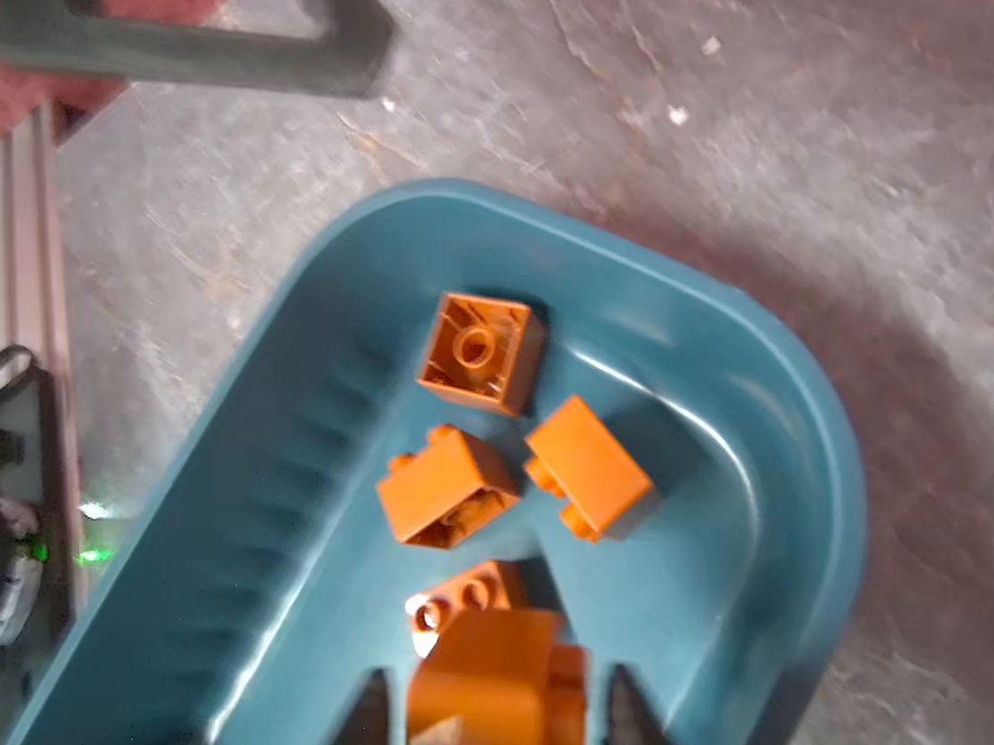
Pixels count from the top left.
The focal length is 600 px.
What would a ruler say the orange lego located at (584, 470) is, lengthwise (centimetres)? Along its longest axis, the orange lego located at (584, 470) measures 3.1 centimetres.
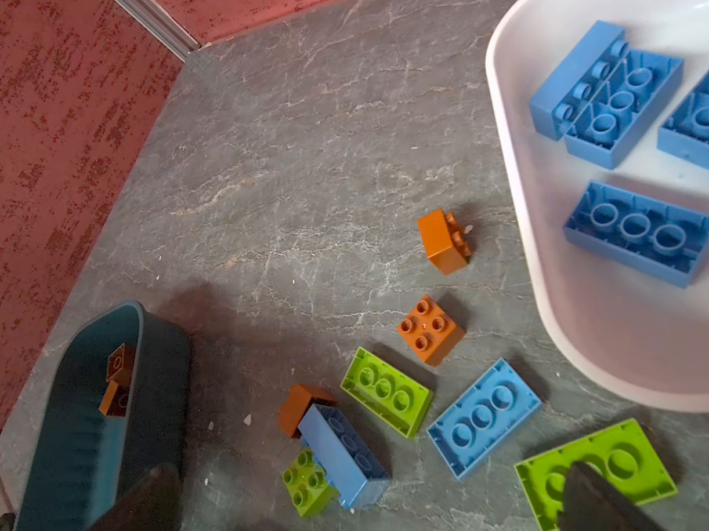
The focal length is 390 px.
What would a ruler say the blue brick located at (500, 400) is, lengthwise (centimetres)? Along its longest axis, the blue brick located at (500, 400) measures 6.4 centimetres.
